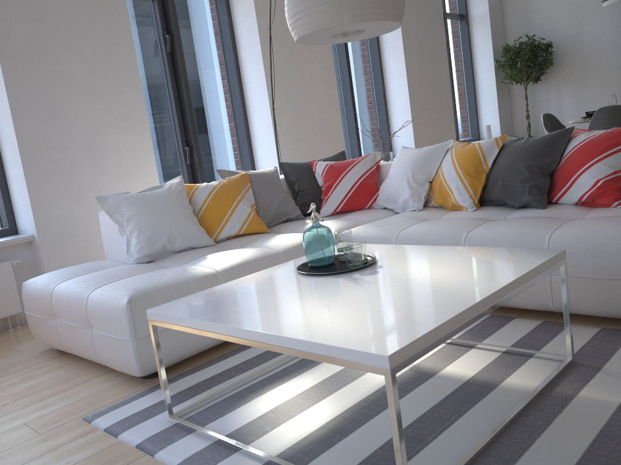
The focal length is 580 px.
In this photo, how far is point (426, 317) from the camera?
62.7 inches

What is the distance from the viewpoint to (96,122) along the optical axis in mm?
4286

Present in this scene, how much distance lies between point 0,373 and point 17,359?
8.3 inches

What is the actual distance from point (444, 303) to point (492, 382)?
23.6 inches

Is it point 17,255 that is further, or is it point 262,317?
point 17,255

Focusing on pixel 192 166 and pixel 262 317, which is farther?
pixel 192 166

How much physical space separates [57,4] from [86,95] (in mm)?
635

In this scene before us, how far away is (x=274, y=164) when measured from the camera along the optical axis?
18.4 feet

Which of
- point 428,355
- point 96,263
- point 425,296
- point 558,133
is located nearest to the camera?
point 425,296

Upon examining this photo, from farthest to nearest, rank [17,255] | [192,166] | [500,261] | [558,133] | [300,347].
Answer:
1. [192,166]
2. [17,255]
3. [558,133]
4. [500,261]
5. [300,347]

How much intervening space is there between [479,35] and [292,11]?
6.73m

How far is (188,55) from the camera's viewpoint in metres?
5.39

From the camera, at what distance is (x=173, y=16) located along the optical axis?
5.13 metres

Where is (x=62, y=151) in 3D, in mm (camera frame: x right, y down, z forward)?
(-1736, -571, 4116)

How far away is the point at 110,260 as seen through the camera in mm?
3643

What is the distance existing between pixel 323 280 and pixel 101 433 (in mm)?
1008

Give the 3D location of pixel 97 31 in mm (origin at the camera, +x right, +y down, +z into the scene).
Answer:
(-1561, -1475, 4285)

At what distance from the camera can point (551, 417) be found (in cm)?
182

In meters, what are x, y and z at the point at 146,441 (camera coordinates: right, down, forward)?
(-0.57, 0.73, 2.06)

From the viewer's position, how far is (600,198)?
9.50 ft

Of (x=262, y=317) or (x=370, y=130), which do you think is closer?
(x=262, y=317)

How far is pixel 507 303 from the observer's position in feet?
9.02

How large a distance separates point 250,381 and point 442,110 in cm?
597
